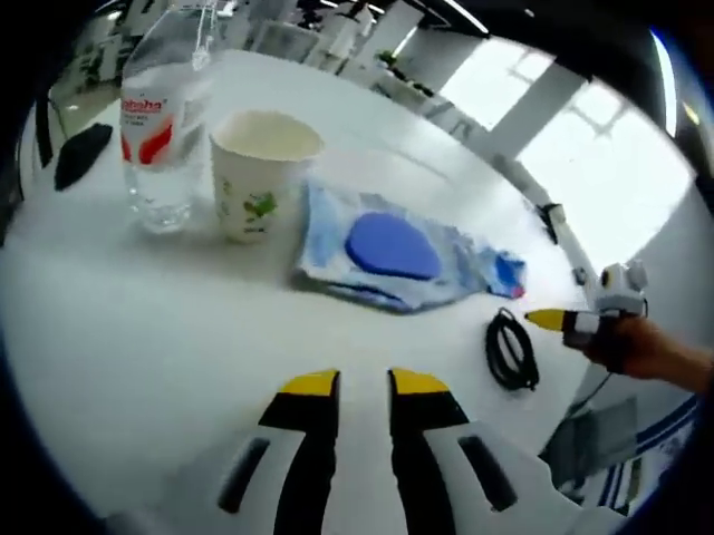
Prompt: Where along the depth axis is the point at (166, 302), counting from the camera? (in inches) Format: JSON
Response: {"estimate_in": 4.3}

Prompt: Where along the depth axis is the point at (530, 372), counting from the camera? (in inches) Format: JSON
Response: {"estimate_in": 9.1}

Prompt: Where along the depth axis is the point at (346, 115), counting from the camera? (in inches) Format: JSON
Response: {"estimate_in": 16.9}

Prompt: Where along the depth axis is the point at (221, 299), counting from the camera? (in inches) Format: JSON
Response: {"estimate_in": 5.2}

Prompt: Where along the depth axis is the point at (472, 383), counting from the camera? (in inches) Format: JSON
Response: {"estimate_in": 7.7}

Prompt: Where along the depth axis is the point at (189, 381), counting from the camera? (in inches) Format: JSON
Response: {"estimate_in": 3.7}

